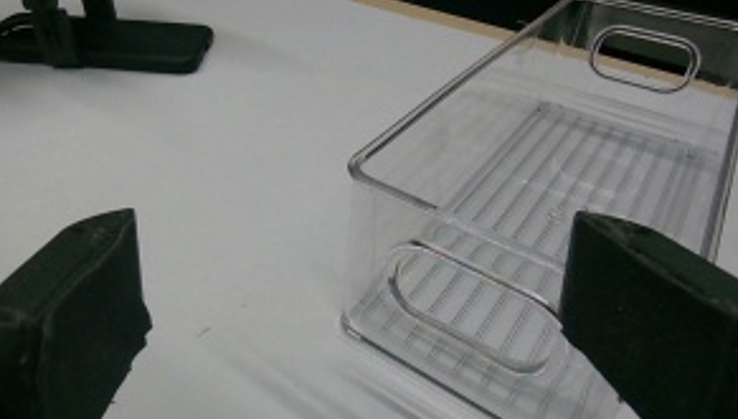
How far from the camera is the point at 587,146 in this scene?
34.4cm

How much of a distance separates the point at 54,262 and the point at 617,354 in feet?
0.276

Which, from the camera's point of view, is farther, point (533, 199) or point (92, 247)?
point (533, 199)

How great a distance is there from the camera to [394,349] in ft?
0.672

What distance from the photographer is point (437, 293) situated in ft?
0.761

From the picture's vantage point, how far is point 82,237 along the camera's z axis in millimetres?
77

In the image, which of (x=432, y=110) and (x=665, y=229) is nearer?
(x=432, y=110)

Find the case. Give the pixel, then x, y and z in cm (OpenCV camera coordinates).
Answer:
(135, 41), at (-17.2, -12.4, 38.8)

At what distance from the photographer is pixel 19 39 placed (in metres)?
0.368

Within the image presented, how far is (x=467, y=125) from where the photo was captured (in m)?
0.260

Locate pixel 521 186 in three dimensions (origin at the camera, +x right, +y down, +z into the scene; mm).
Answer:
(80, -12, 302)

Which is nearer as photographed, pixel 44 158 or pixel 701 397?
pixel 701 397

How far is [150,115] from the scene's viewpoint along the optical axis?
326 millimetres

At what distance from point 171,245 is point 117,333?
0.171 metres

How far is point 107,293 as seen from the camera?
0.073m

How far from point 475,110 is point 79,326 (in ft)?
0.725

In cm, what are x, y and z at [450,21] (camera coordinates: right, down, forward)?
(8.2, -19.4, 58.0)

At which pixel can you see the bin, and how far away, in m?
(541, 217), 0.282 m

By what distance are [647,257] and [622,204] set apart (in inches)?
9.08
